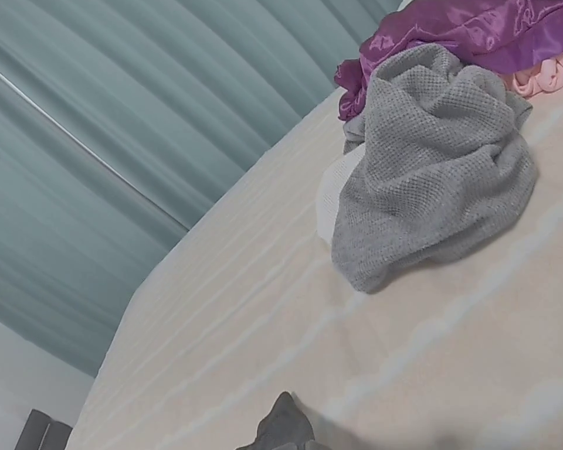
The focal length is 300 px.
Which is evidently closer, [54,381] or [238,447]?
[238,447]

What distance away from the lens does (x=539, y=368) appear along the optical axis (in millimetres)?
107

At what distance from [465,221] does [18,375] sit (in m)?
2.792

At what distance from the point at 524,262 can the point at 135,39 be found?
1595 millimetres

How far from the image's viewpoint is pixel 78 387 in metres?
1.995

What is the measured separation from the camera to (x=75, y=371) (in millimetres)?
2070

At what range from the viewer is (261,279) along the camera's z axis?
39.8 centimetres

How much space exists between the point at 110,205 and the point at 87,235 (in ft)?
0.858

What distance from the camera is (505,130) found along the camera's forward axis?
0.173m

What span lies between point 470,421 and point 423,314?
0.255 feet

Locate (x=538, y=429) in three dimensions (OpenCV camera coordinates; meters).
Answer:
(0.116, 0.084, 0.087)

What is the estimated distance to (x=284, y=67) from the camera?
1.333 m

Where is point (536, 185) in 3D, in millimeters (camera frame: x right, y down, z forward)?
(183, -38, 183)

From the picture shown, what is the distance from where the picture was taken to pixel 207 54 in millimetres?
1288

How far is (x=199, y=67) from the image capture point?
130.8 cm

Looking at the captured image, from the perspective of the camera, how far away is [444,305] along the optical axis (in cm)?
17.4

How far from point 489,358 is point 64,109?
179.9 centimetres

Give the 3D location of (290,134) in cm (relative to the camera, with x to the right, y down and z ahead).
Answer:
(3.0, -31.0, 104.5)

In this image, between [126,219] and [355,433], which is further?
[126,219]

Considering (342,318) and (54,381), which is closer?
(342,318)

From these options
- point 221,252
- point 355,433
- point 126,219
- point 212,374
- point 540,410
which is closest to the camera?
point 540,410

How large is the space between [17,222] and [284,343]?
2067 mm

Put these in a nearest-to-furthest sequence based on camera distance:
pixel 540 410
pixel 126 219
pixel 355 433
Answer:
pixel 540 410, pixel 355 433, pixel 126 219
